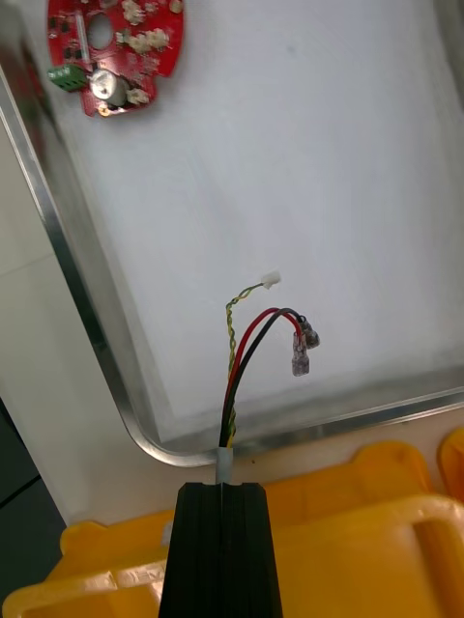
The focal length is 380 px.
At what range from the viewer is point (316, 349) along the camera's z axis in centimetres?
24.7

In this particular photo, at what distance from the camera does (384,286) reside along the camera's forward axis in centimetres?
23.5

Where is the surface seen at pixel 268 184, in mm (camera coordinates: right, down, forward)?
(27, -75, 232)

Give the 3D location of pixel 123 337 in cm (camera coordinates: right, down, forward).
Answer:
(-6.7, 1.9, 25.6)

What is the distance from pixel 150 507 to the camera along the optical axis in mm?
300

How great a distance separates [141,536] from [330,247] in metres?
0.246

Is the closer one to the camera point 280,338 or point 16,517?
point 280,338

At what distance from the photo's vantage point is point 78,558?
27.9cm

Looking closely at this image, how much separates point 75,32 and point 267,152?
134 millimetres

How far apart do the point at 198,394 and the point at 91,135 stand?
183 millimetres

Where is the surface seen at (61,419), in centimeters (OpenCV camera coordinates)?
(-12.5, 8.6, 29.3)

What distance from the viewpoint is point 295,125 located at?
22.3 centimetres

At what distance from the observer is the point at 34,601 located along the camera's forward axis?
0.806 feet

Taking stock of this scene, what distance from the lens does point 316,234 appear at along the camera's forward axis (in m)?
0.234

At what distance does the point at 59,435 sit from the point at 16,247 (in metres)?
0.146

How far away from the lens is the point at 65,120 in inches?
9.47

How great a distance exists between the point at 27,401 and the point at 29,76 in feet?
0.741

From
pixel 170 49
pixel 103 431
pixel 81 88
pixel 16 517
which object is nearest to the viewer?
pixel 170 49

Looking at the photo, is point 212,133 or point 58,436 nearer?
point 212,133

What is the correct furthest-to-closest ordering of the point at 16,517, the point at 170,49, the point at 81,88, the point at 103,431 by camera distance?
the point at 16,517 → the point at 103,431 → the point at 81,88 → the point at 170,49

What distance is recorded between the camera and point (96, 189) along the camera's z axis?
247 mm

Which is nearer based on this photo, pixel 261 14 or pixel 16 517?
pixel 261 14

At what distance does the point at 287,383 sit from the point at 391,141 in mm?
160
